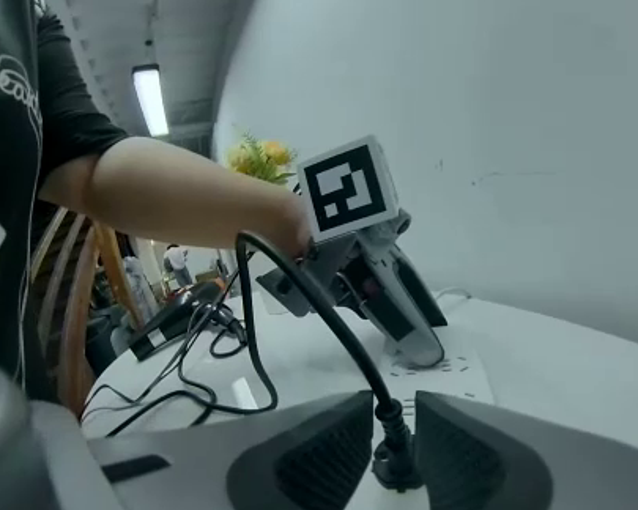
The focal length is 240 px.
- nearest pick (the spot at (244, 123), the spot at (548, 90)): The spot at (548, 90).
- nearest pick (the spot at (564, 362), the spot at (218, 131)): The spot at (564, 362).
- nearest pick (the spot at (202, 285), the spot at (523, 258)): The spot at (523, 258).
